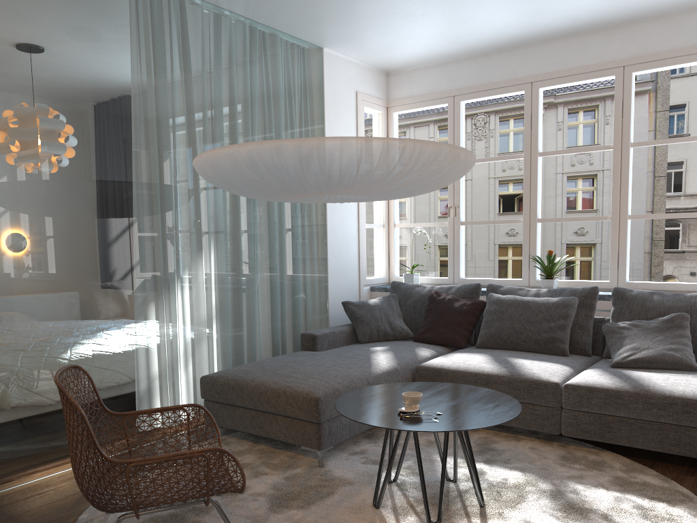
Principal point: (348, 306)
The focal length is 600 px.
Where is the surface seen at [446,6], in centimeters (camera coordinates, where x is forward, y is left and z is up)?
(406, -66, 203)

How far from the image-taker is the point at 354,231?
210 inches

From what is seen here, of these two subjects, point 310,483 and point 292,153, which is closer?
point 292,153

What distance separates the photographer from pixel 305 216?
4.80 m

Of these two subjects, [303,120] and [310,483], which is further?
[303,120]

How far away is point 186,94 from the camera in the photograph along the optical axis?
12.5 feet

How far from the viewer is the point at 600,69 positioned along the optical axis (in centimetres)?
453

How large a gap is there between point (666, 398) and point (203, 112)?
3225 mm

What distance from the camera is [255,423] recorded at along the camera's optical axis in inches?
138

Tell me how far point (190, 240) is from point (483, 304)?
2.17 m

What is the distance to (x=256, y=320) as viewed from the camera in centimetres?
442

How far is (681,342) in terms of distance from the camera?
359 cm

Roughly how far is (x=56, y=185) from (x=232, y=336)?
154cm

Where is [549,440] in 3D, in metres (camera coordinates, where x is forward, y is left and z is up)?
(3.62, -1.21, -0.80)

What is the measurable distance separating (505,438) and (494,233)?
202 feet

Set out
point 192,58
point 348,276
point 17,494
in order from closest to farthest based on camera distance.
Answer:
point 17,494
point 192,58
point 348,276

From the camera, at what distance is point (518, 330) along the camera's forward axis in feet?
13.8

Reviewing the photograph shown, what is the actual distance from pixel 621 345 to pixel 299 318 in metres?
2.34

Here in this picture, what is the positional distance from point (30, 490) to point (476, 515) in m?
2.20

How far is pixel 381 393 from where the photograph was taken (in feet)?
9.73

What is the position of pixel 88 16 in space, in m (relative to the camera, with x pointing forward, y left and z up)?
(3.27, 1.41, 1.58)

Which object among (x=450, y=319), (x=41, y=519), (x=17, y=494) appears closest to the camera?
(x=41, y=519)
